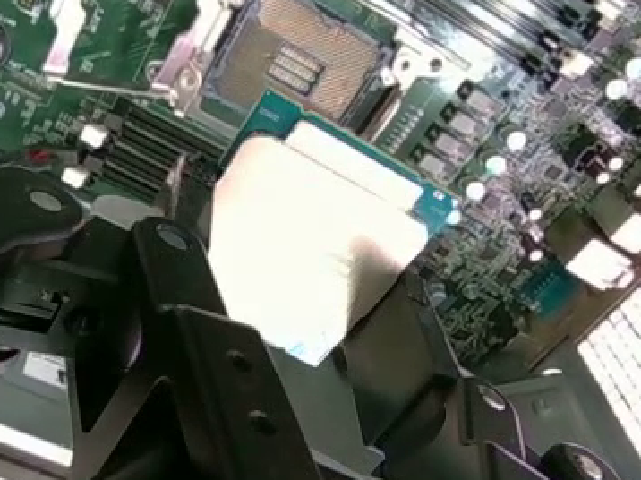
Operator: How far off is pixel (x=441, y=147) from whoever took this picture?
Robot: about 302mm
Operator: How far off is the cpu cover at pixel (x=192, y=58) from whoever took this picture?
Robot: about 276mm
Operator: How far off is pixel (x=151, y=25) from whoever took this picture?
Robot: about 274mm
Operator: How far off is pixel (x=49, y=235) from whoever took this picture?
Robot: about 98mm
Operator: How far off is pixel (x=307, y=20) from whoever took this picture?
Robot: about 276mm
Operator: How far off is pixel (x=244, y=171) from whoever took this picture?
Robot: about 144mm
